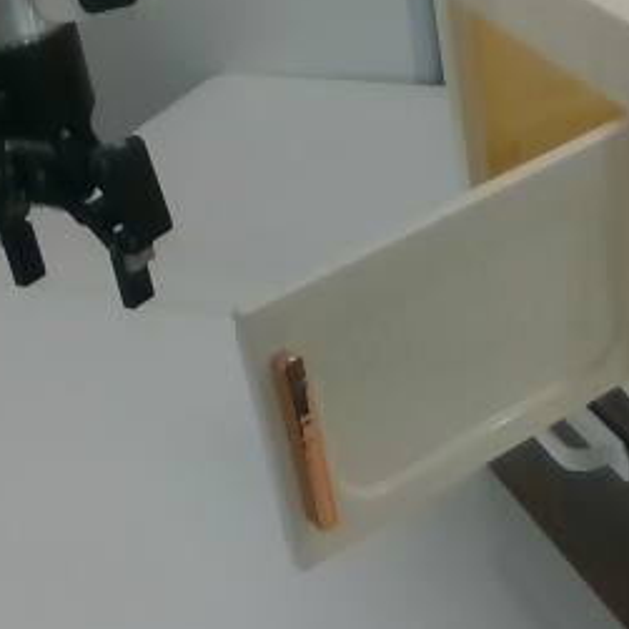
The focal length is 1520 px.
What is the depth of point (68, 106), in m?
0.854
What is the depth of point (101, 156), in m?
0.849
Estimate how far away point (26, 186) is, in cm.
90.1
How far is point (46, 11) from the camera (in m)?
0.816
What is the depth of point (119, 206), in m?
0.864
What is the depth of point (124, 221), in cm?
86.8
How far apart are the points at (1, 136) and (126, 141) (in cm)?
6.9
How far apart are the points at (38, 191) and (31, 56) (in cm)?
9.3
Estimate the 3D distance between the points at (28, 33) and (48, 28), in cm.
1.4
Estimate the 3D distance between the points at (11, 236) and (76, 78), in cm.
13.0
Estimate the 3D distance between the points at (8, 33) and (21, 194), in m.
0.120
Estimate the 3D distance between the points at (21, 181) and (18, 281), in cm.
7.9
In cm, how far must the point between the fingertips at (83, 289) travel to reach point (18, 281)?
4.6
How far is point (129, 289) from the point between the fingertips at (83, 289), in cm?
5.2
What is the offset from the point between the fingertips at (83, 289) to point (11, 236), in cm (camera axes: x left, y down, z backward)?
4.5, -3.3, 0.0
